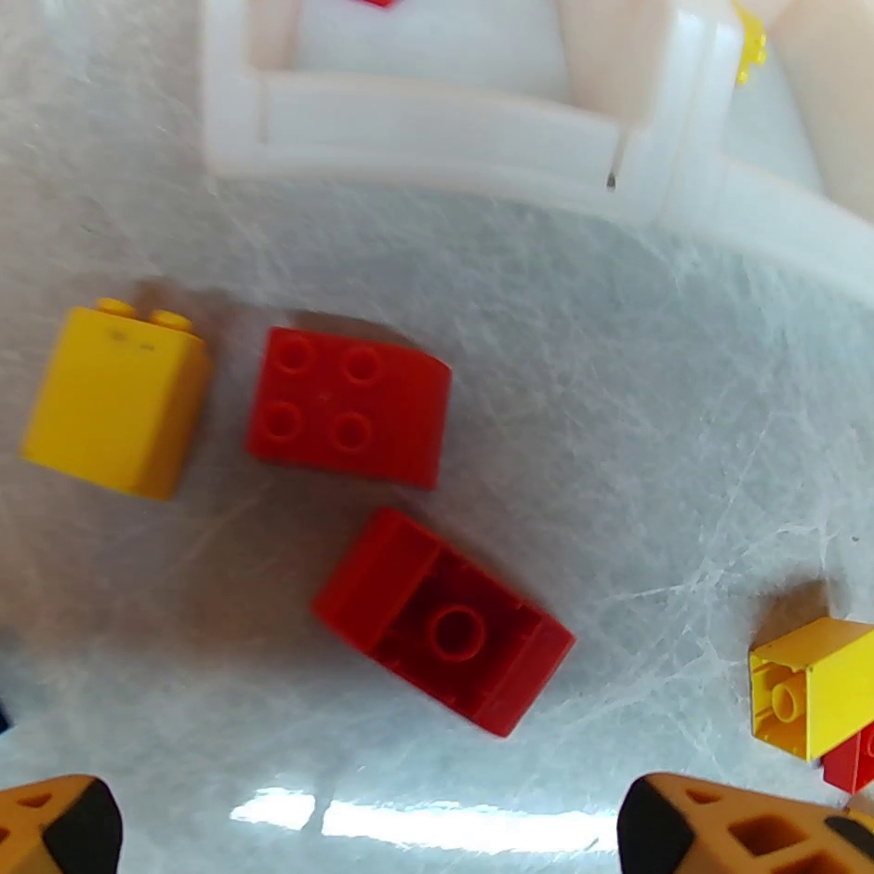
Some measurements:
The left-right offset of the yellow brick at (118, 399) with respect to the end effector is 2 inches to the left.
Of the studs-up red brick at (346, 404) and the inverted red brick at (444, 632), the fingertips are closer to the inverted red brick.
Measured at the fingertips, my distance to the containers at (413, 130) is 6 inches.
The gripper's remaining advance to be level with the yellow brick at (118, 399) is 3 inches.
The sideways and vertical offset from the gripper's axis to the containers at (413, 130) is 1 inch to the right and 4 inches up.
